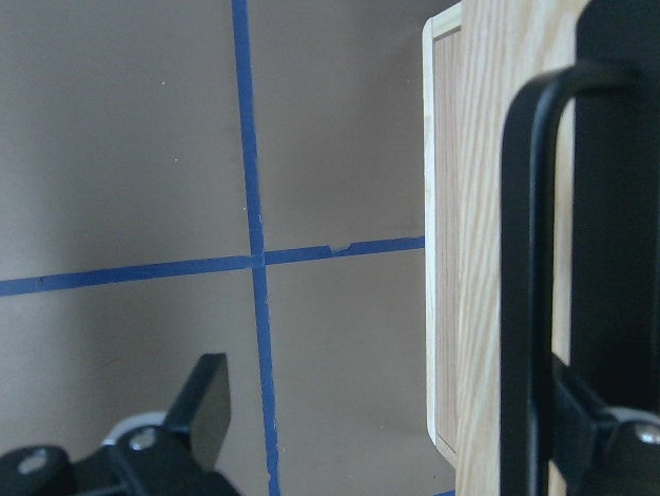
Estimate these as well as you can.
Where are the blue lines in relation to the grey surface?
The blue lines run across the top of the grey surface and cross each other.
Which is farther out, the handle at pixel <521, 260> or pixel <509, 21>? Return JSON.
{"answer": "pixel <509, 21>"}
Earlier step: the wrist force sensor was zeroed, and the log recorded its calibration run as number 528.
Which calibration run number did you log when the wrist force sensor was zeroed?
Run number 528
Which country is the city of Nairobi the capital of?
Nairobi is the capital of Kenya.
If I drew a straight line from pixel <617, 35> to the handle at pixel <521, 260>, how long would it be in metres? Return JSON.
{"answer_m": 0.067}
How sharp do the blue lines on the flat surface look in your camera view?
Fairly sharp and clear
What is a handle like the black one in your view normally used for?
It is normally gripped to pull or lift the thing it is attached to.
